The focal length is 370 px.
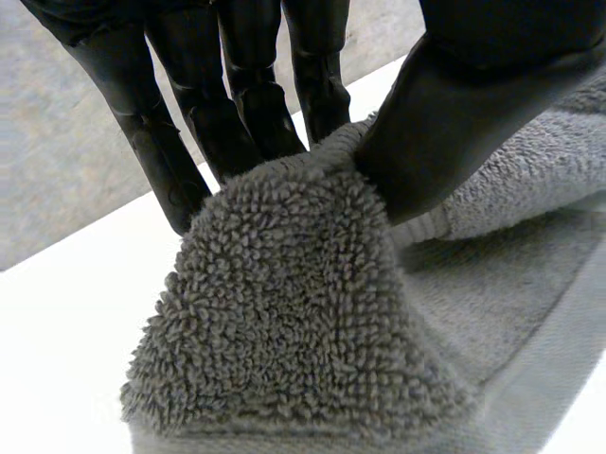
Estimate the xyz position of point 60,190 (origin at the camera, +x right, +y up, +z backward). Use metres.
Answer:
(-0.345, 0.056, -0.521)

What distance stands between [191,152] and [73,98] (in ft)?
0.564

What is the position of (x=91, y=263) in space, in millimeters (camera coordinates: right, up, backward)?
(-258, -40, -449)

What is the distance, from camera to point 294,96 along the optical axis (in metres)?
0.650

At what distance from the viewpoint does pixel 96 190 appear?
543 mm

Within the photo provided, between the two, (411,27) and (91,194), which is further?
(411,27)

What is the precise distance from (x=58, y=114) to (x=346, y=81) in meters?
0.470

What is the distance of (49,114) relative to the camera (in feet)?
1.608

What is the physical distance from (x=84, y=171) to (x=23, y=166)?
0.071 metres

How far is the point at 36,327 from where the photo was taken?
1.235ft

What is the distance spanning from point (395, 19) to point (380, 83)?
171 millimetres

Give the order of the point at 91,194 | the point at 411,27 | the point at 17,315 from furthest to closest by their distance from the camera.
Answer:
the point at 411,27
the point at 91,194
the point at 17,315

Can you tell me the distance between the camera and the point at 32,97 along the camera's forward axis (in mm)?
476

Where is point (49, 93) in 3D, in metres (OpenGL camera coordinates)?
(-0.334, 0.180, -0.484)

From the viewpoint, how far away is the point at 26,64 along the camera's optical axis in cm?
46.4

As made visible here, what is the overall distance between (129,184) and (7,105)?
0.562 feet

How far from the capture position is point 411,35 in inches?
28.98

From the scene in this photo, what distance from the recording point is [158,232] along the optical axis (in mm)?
460

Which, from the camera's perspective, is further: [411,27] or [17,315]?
[411,27]

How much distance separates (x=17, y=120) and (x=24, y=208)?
117mm

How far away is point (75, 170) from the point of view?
52.3cm

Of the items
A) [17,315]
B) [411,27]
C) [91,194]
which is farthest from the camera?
[411,27]
